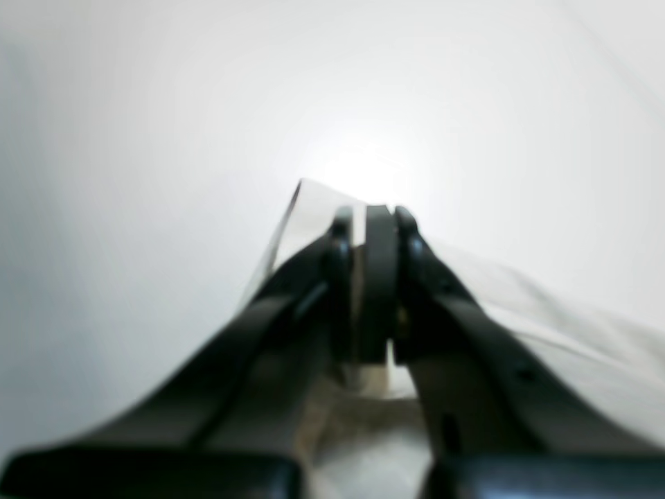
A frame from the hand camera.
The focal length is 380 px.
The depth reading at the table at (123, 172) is 20.0cm.
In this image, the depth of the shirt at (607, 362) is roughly 20.4cm.
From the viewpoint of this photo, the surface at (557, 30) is 28.2cm away.
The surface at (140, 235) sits 19.1cm from the camera.
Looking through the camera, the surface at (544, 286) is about 21.3cm away.
